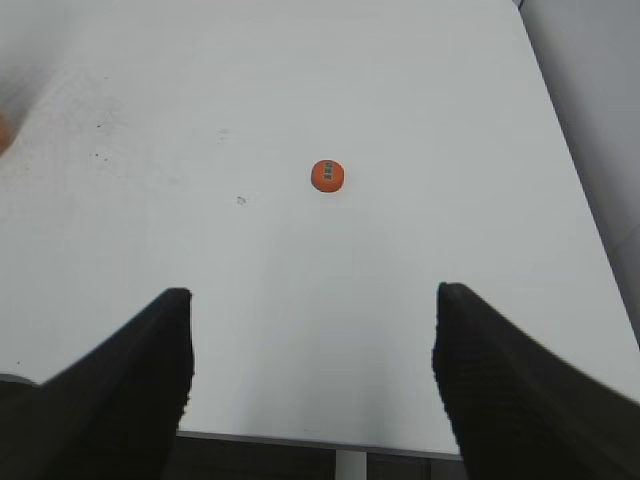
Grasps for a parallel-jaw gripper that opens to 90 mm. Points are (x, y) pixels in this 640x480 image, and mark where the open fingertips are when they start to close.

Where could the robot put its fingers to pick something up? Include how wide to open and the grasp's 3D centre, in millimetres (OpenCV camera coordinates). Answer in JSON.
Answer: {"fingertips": [[305, 171], [350, 185]], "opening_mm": 42, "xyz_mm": [5, -39, 438]}

